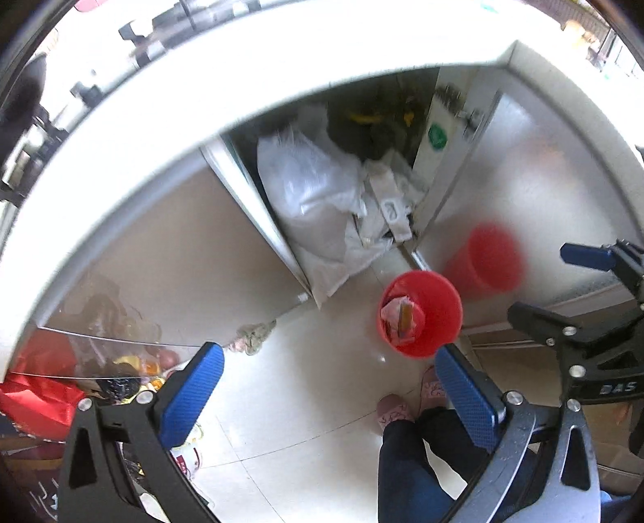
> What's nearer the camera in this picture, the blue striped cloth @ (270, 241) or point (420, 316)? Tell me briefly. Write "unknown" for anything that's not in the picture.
unknown
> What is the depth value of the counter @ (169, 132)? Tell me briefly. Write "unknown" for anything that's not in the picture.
Its depth is about 4.9 in.
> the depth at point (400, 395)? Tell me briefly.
It's 27.9 in away.
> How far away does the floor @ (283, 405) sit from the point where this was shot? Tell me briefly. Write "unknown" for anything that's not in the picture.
Roughly 29.2 in from the viewpoint.
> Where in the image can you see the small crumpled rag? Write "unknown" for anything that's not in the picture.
(253, 338)
